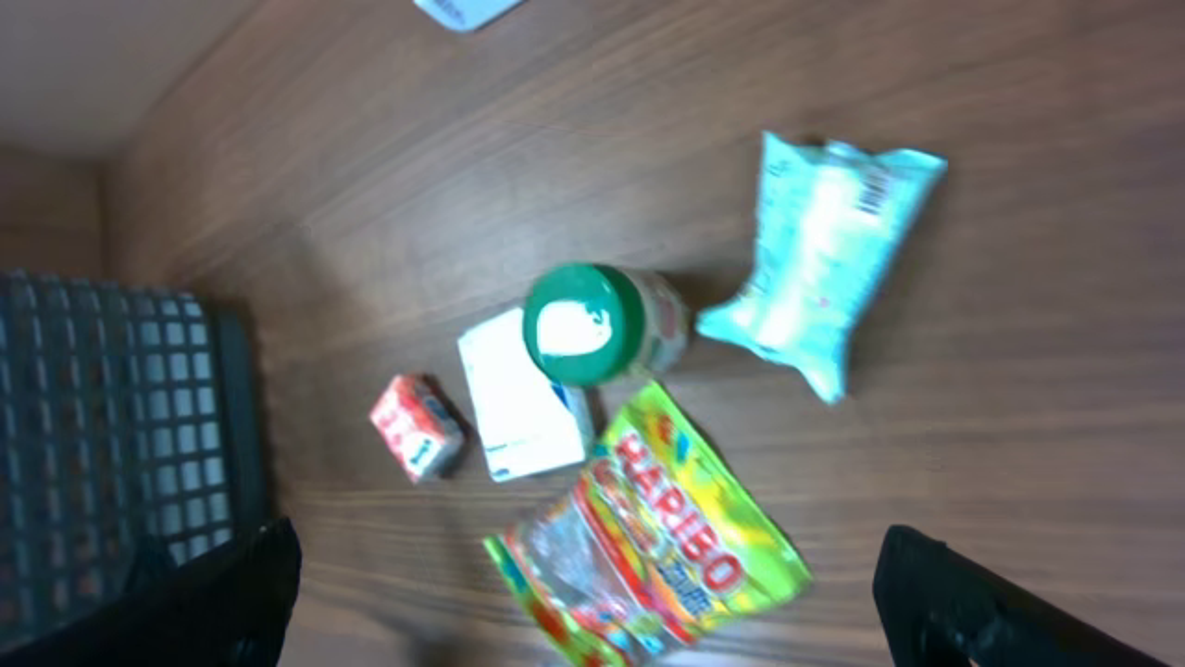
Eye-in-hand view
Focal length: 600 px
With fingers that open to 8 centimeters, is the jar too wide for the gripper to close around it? no
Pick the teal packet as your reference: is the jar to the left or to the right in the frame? left
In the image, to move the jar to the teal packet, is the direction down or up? up
